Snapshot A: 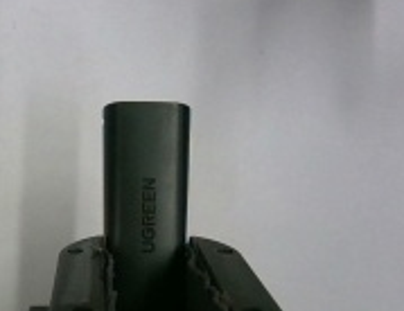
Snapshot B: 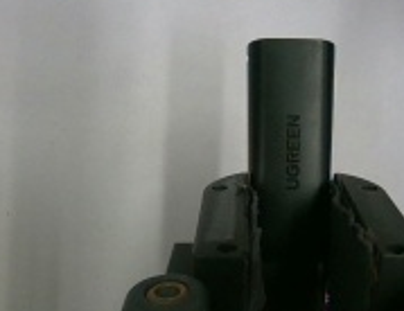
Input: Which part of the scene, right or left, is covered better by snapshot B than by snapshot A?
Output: left
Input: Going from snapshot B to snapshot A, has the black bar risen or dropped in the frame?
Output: dropped
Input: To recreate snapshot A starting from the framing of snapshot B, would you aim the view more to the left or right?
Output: right
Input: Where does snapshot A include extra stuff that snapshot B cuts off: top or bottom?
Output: top
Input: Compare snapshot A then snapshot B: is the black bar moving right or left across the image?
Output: right
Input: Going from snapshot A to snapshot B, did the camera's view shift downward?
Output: yes
